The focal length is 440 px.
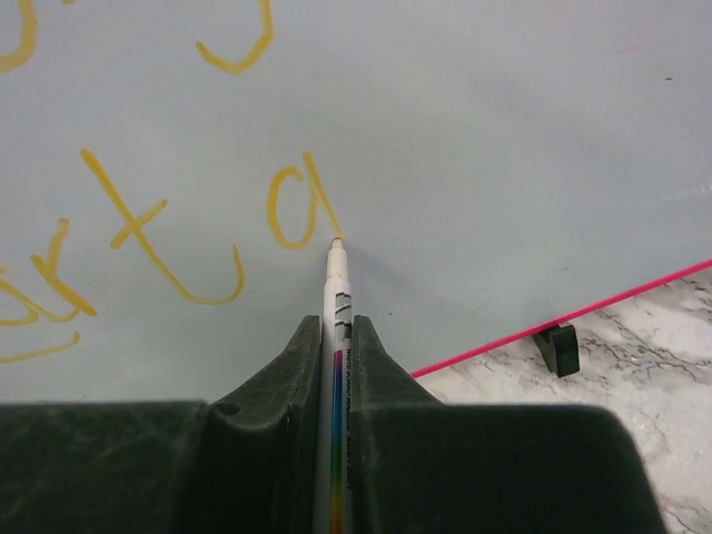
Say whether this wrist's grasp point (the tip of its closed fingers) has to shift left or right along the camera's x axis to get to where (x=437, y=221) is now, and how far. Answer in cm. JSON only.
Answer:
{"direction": "right", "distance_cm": 4.0}

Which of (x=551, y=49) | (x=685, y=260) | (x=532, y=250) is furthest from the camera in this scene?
(x=685, y=260)

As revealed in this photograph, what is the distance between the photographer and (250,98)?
0.14m

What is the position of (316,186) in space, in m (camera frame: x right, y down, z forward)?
(-0.016, -0.032, 0.167)

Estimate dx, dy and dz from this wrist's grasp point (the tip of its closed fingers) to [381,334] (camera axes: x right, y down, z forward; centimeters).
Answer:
(1.7, 1.4, 7.7)

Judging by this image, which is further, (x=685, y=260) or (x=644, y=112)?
(x=685, y=260)

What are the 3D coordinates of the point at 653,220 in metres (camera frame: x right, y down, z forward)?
(0.145, -0.024, 0.212)

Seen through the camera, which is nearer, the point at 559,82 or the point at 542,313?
the point at 559,82

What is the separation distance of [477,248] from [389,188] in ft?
0.18

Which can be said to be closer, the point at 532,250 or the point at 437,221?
the point at 437,221

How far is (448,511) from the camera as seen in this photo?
3.1 cm

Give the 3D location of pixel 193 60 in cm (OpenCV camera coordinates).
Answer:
(-5.1, -6.4, 13.2)

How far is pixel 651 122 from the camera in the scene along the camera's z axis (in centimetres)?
17.7

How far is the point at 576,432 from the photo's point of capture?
34mm

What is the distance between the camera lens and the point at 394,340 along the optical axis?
232 mm

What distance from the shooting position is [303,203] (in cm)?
17.0

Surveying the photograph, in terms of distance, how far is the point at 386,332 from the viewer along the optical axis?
226 millimetres

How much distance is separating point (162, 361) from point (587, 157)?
0.21m

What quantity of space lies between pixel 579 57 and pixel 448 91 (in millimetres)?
48

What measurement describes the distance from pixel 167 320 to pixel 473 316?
0.15 metres

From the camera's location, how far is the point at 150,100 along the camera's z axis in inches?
5.39

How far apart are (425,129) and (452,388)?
170mm

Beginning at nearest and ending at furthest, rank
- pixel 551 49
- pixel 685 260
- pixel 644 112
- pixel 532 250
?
1. pixel 551 49
2. pixel 644 112
3. pixel 532 250
4. pixel 685 260

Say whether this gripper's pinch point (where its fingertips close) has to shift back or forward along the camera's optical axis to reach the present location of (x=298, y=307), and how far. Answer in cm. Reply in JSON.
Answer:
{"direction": "forward", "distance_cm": 5.6}

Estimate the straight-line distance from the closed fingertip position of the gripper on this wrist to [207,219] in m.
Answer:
0.07

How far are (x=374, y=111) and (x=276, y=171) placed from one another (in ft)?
0.14

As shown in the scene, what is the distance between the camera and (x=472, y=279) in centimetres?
21.3
